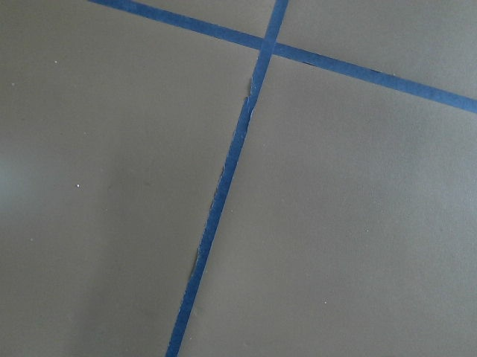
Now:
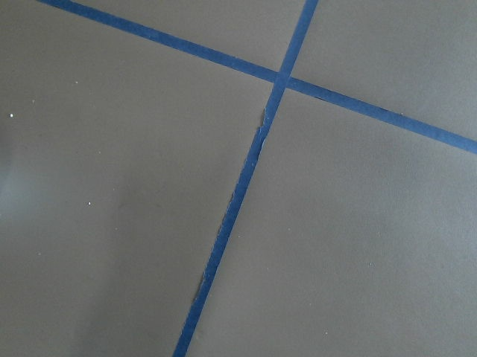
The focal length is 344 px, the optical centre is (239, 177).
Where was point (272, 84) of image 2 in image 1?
[258, 51]
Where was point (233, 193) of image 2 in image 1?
[224, 167]
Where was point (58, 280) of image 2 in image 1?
[53, 264]
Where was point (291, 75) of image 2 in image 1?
[276, 41]
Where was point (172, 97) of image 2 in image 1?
[155, 71]
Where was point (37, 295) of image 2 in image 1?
[33, 280]
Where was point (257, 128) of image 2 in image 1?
[244, 98]
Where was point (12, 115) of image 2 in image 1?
out of view
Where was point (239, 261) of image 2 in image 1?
[234, 235]
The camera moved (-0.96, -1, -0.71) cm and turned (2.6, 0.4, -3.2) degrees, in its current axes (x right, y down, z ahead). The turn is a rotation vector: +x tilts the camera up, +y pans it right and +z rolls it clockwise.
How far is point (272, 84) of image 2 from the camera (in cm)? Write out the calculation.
Match in image 1: (258, 51)
Lens distortion: small
Corrected for the turn = (258, 51) rotated by (-2.6, -0.4, 3.2) degrees = (262, 70)
Disparity in y = 70 - 84 = -14 px
Pixels from centre = 70 - 177 = -107 px
Depth = (focal length × move down - pixels from centre × move ahead) / disparity = (344 × (-1) - (-107) × (-0.71)) / (-14) = (-344 - 75.97) / (-14) = -419.97 / (-14) = 30.0 cm
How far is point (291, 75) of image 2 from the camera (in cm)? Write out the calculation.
Match in image 1: (276, 41)
Lens distortion: small
Corrected for the turn = (276, 41) rotated by (-2.6, -0.4, 3.2) degrees = (280, 61)
Disparity in y = 61 - 75 = -14 px
Pixels from centre = 61 - 177 = -116 px
Depth = (focal length × move down - pixels from centre × move ahead) / disparity = (344 × (-1) - (-116) × (-0.71)) / (-14) = (-344 - 82.36) / (-14) = -426.36 / (-14) = 30.5 cm
